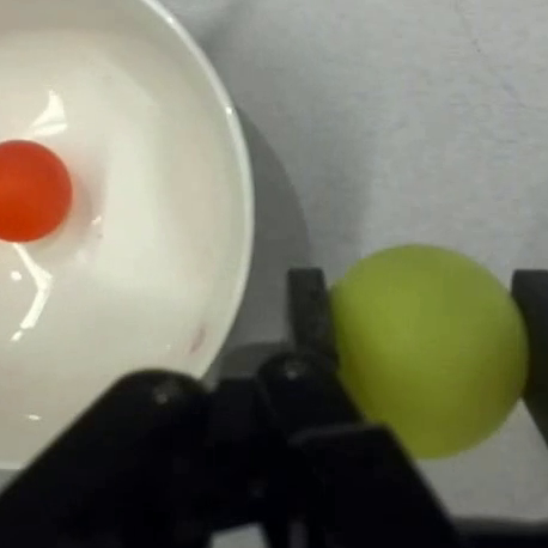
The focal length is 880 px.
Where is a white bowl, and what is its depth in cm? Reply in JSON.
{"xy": [164, 140], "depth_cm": 34.1}
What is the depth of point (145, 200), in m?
0.348
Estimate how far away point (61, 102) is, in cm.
35.0
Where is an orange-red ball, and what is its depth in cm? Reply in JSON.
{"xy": [20, 190], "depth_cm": 32.8}
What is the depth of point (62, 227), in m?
0.356
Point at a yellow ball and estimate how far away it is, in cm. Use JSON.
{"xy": [430, 355], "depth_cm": 15.2}
